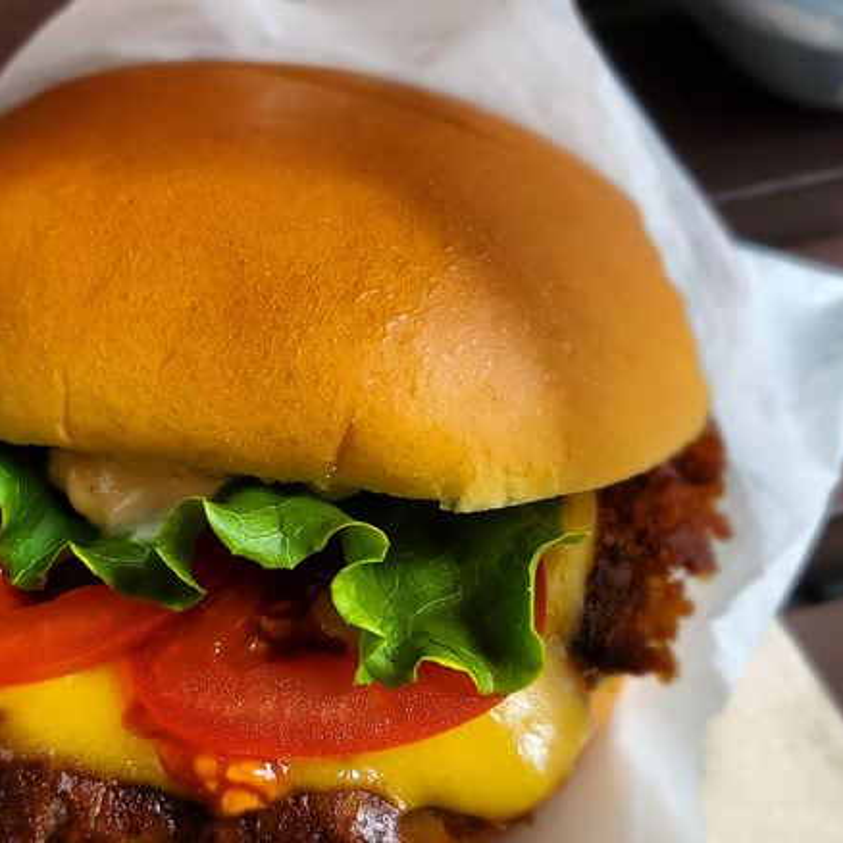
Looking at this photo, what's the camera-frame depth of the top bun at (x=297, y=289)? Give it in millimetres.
About 173 mm

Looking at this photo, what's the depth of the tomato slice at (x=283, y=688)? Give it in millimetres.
About 183 mm

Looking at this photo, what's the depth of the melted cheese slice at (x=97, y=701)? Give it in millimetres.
About 188 mm

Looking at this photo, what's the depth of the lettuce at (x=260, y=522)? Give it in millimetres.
About 173 mm

